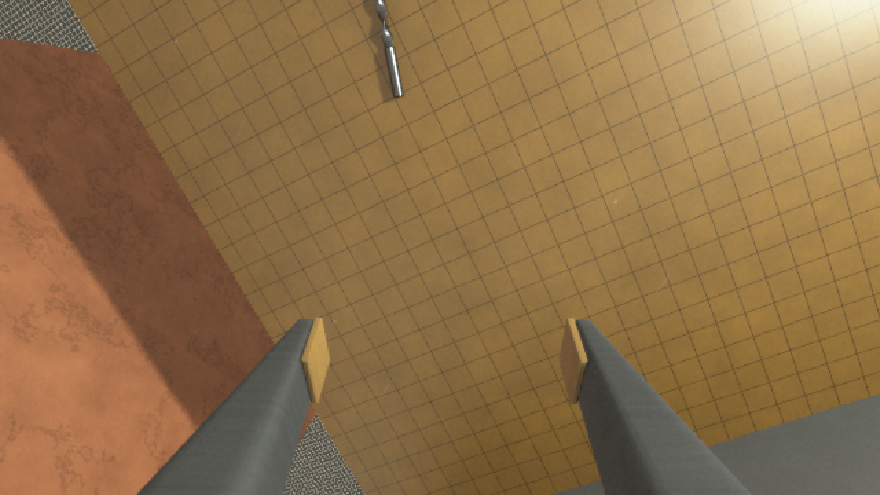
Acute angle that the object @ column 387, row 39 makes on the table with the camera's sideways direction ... 80 degrees
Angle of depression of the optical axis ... 73 degrees
